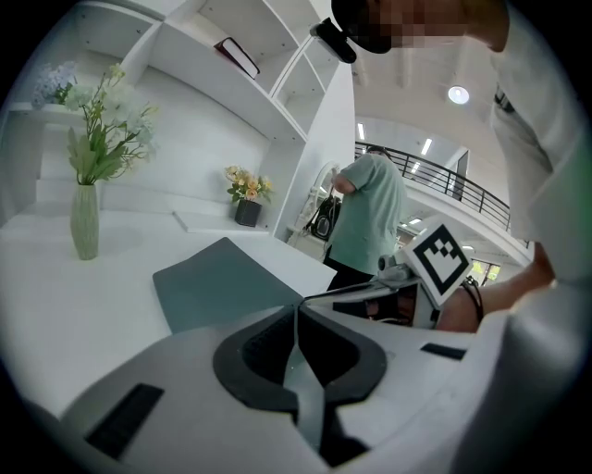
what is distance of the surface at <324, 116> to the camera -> 40.2 in.
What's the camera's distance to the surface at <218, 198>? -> 25.3 in.
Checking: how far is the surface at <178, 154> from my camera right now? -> 15.8 in.
